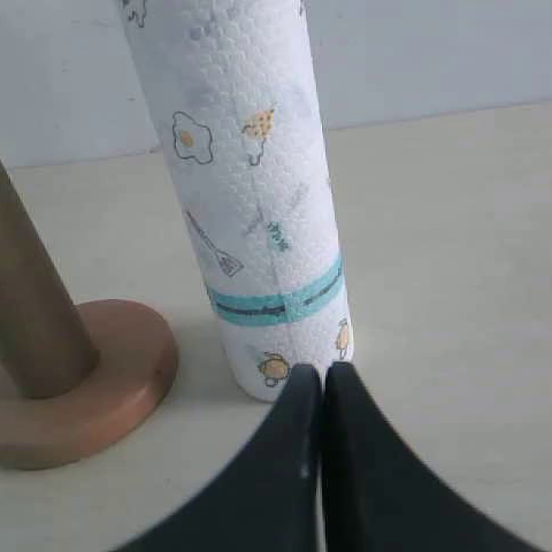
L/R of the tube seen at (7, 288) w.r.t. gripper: left
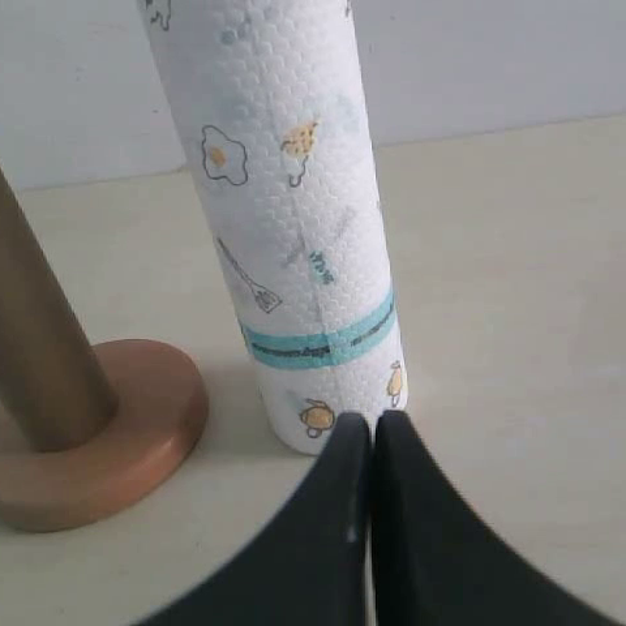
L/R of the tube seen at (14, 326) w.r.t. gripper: left
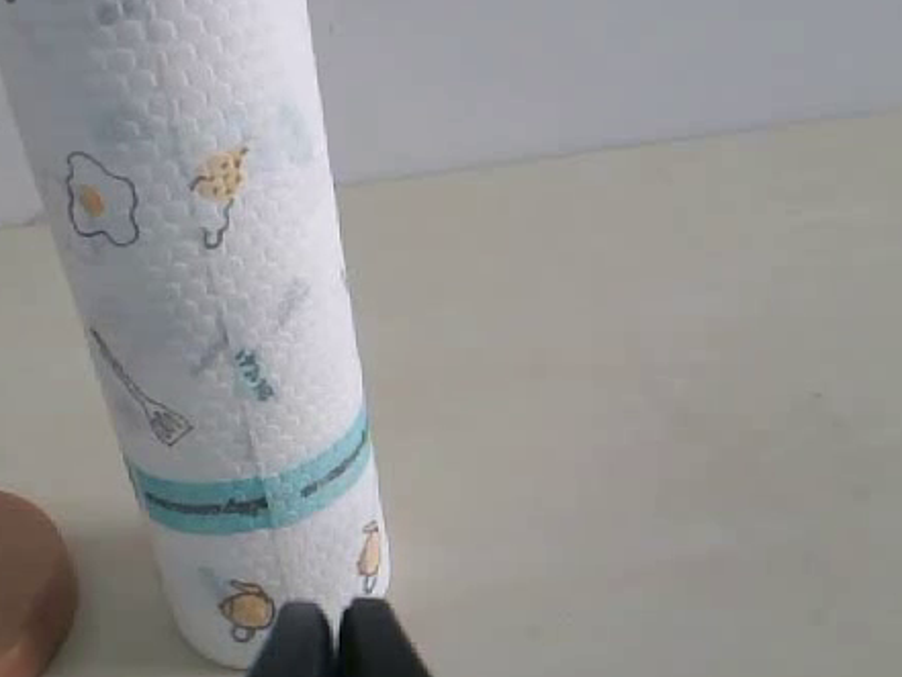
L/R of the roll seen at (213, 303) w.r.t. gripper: left
